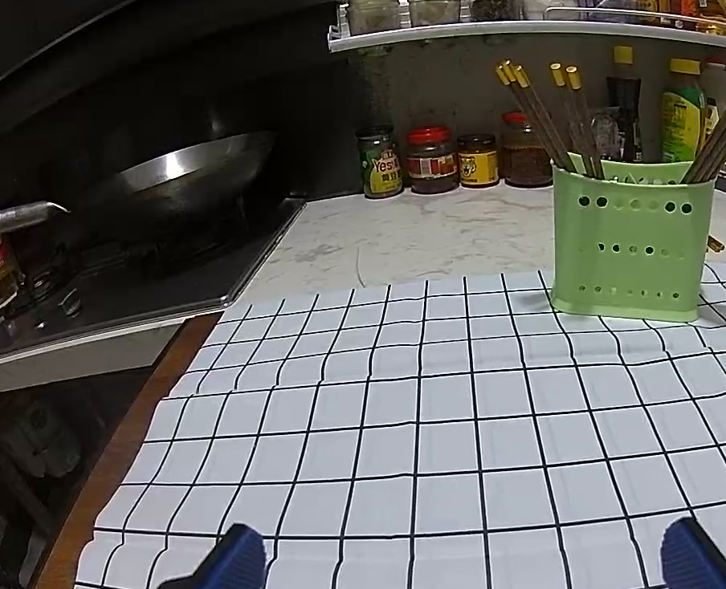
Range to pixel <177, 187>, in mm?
660 millimetres from the camera.
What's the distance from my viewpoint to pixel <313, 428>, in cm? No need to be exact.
Looks like 34 centimetres.
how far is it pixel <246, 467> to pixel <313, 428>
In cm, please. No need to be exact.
The distance is about 6 centimetres.
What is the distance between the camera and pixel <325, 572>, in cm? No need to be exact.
Maybe 23 centimetres.
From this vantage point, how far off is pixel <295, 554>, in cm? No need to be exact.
About 25 centimetres from the camera.
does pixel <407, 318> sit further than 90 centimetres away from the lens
no
